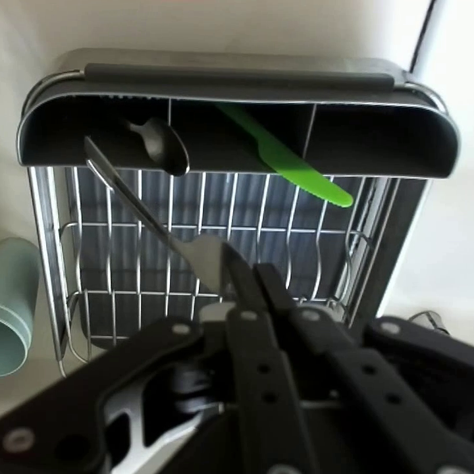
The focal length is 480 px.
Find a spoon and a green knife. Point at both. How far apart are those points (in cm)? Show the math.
Spoon: at (166, 146), depth ~ 32.8 cm
Green knife: at (294, 168), depth ~ 33.7 cm
Gap across the image ~ 9.1 cm
Depth gap = 33.7 - 32.8 = 0.9 cm
Distance = sqrt(gap across the image**2 + depth gap**2) = sqrt(9.1**2 + 0.9**2) = 9.1 cm
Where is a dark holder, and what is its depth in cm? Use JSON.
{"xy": [234, 81], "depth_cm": 32.3}
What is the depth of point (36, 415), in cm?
9.1
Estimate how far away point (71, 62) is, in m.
0.370
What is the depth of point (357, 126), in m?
0.381
